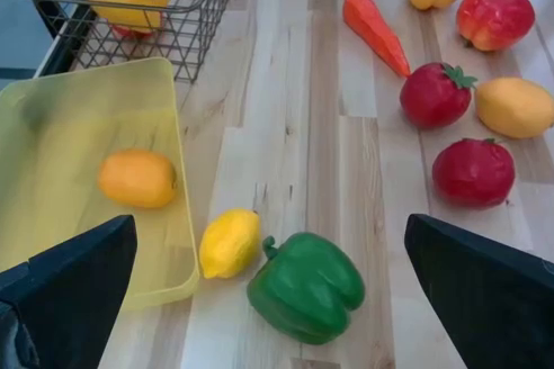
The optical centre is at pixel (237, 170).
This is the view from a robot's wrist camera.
Using the camera axes x right, y down, z forward, what are the x, y, z coordinates of the green pepper in centimetres?
(4.9, 8.6, 26.2)

In the camera's frame, with x right, y down, z forward, what is the (x, y, z) position of the carrot in centimetres?
(16.4, -20.1, 47.3)

What is the position of the yellow lemon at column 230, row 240 expressed in the camera frame? Axes: x right, y down, z forward. Answer in centimetres.
(-0.6, 5.9, 31.2)

